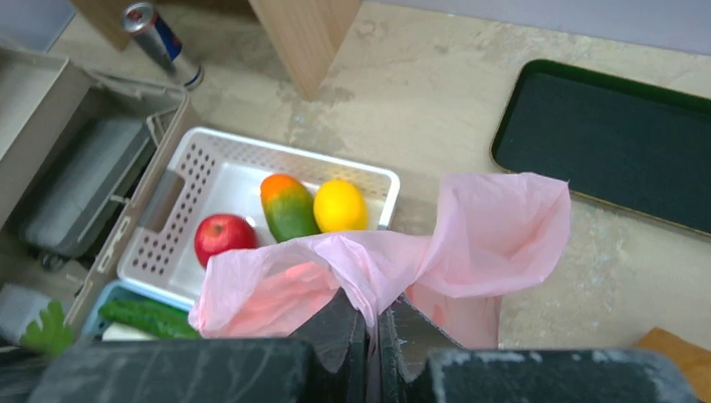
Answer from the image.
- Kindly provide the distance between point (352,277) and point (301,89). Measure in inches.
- 21.9 in
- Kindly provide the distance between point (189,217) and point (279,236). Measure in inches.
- 6.0 in
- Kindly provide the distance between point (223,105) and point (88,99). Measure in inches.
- 7.1 in
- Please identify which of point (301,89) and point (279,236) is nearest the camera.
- point (279,236)
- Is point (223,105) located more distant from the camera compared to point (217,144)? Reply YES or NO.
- YES
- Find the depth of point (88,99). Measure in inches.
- 24.8 in
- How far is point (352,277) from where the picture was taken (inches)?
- 4.6 in
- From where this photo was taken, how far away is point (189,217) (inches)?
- 24.0 in
